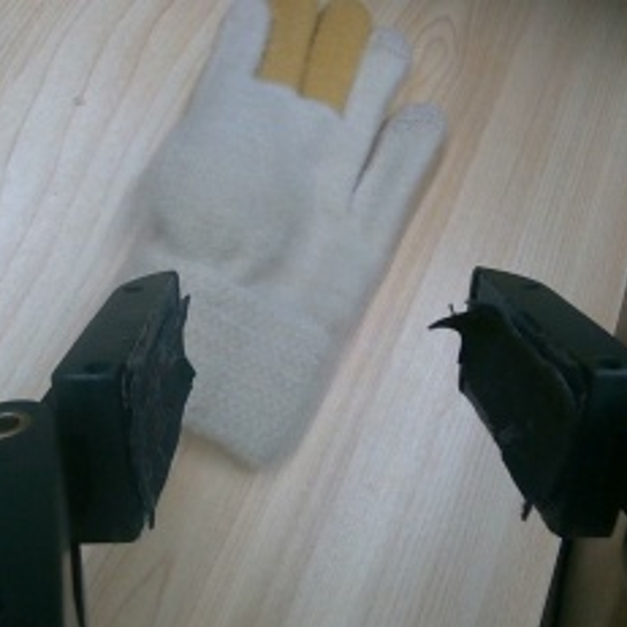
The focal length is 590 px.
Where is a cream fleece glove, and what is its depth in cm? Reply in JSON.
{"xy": [278, 183], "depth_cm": 21.4}
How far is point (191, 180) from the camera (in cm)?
19.3
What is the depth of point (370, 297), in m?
0.227
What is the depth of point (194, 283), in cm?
19.3
